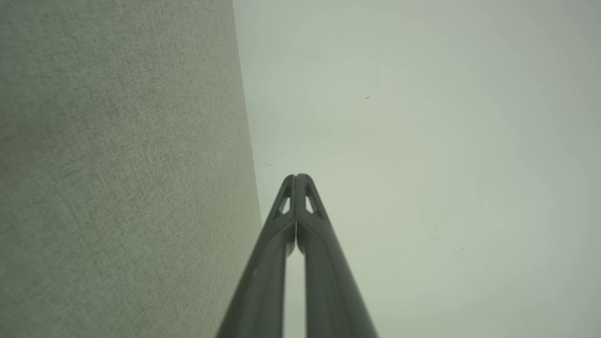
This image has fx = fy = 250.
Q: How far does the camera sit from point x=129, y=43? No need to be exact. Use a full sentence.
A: From the look of it, point x=129, y=43 is 18 cm from the camera.
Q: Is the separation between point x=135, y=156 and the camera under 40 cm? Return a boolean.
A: true
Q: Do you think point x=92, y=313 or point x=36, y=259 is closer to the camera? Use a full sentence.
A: When point x=92, y=313 and point x=36, y=259 are compared by distance to the camera, the closer is point x=36, y=259.
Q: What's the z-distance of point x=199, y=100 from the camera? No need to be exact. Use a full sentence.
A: The distance between the lens and point x=199, y=100 is 29 cm.
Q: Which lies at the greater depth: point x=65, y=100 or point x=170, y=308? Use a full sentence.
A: Looking at point x=65, y=100 and point x=170, y=308, the one further back is point x=170, y=308.
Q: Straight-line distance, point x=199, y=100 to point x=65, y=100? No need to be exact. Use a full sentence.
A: The direct distance between point x=199, y=100 and point x=65, y=100 works out to 17 cm.
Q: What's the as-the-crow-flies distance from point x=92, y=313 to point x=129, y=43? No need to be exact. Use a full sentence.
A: The distance separating point x=92, y=313 and point x=129, y=43 is roughly 19 cm.
